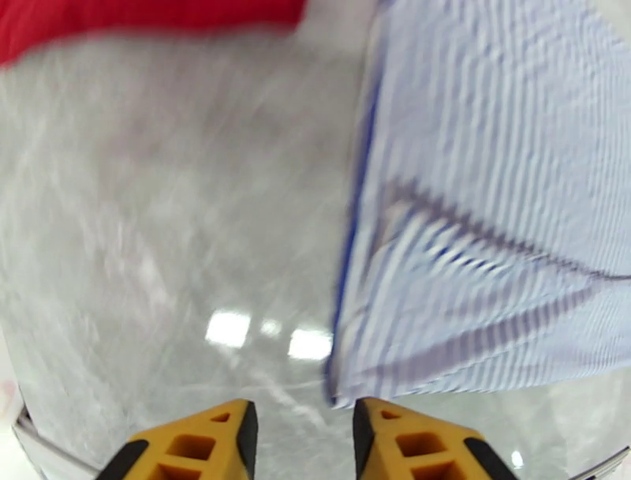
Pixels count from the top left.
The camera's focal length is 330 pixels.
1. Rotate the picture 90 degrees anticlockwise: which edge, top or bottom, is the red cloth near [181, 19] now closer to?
bottom
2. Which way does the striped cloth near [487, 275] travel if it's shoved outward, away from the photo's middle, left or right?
right
